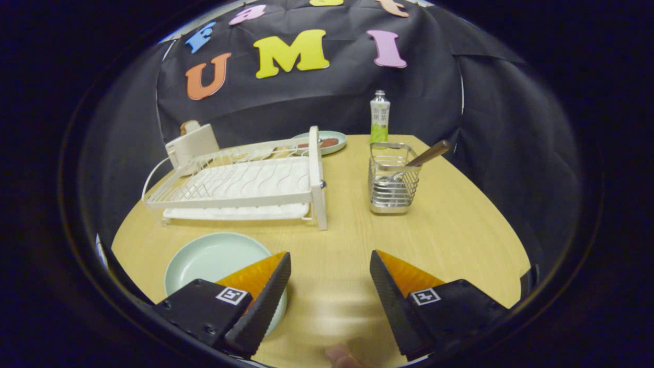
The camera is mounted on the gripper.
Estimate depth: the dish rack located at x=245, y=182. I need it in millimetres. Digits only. 381
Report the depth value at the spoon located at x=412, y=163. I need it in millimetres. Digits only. 206
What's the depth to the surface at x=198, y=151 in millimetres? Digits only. 482
